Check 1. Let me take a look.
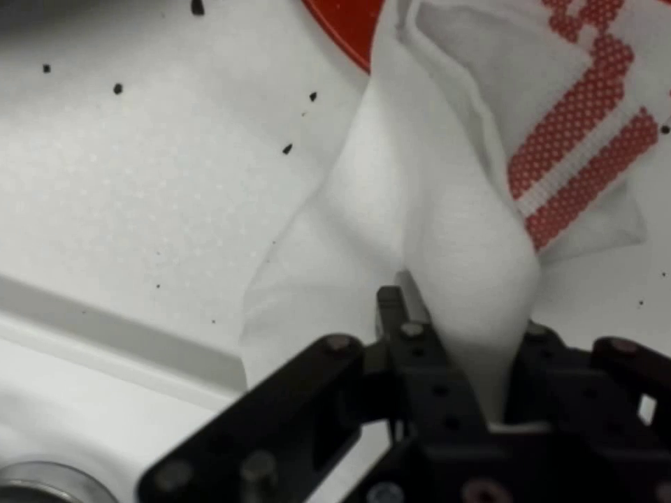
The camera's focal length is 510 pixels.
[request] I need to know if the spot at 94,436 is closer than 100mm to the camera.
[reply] No
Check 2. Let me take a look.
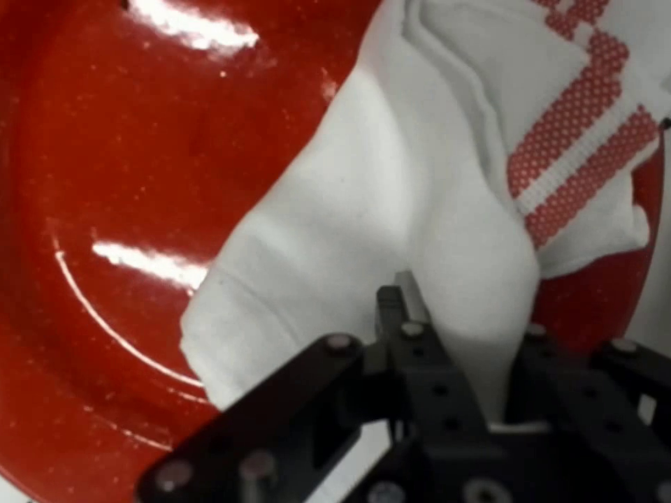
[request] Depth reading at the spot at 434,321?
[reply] 131mm
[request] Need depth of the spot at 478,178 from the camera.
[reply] 132mm
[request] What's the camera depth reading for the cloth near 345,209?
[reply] 157mm
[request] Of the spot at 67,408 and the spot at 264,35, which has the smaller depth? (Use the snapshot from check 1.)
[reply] The spot at 264,35
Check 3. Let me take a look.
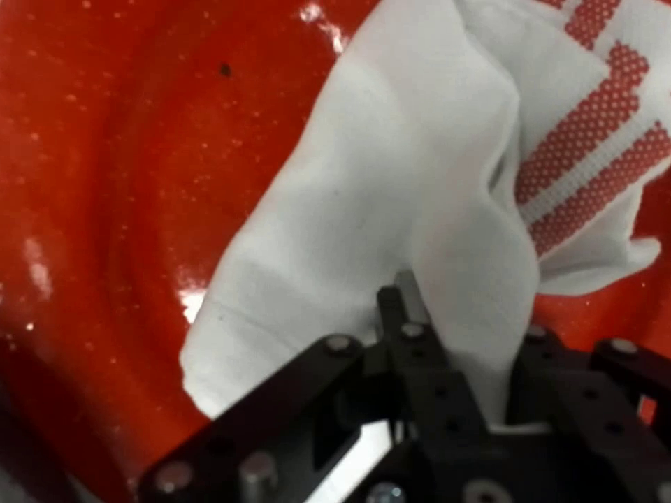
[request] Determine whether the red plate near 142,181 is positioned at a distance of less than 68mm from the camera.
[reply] No
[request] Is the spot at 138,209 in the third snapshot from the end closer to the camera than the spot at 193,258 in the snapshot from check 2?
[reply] No
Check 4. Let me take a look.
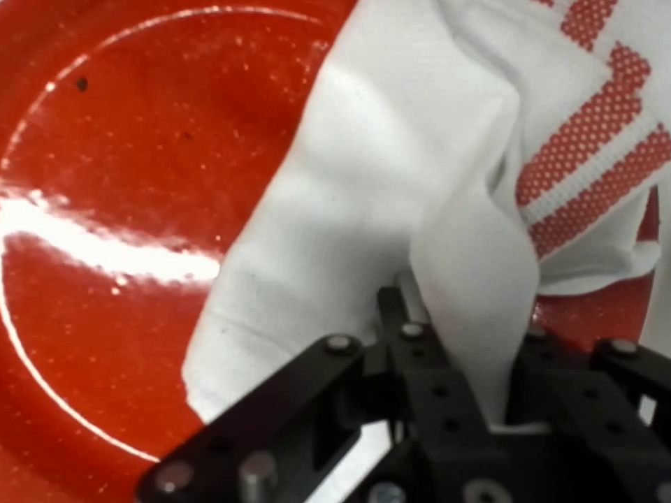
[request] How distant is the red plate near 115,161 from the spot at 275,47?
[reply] 63mm
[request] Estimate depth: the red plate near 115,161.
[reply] 166mm
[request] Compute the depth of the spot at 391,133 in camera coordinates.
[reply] 144mm
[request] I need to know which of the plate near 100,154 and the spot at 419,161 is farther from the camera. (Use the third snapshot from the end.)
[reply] The plate near 100,154
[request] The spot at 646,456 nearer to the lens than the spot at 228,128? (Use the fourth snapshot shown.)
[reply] Yes
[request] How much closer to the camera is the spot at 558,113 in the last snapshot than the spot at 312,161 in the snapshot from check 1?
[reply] 102mm
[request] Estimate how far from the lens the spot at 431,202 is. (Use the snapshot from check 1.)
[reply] 141mm
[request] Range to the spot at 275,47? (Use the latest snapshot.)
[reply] 160mm
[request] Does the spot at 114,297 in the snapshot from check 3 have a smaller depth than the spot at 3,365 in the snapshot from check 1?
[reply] Yes
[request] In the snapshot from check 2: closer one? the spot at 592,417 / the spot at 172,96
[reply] The spot at 592,417
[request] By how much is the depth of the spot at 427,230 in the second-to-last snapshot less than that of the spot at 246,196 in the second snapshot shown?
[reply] 45mm
